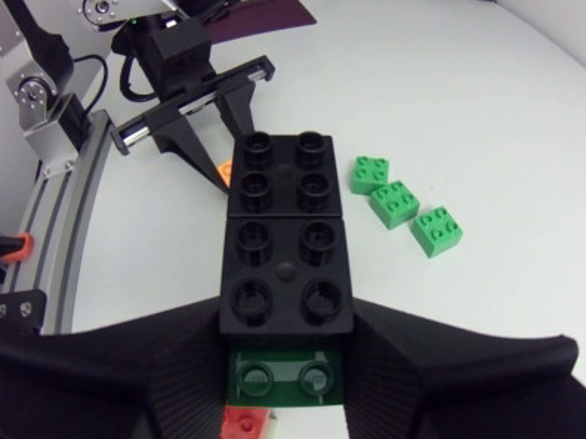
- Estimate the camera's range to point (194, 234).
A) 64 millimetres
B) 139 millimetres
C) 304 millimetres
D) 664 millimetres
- C
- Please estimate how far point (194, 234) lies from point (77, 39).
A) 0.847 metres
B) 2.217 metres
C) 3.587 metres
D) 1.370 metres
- B
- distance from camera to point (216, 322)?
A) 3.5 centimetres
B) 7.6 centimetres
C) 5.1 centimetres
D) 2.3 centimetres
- B
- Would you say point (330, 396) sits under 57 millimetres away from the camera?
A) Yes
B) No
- B
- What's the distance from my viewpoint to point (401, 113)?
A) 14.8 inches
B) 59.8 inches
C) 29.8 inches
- A
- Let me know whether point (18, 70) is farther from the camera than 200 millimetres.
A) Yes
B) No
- A
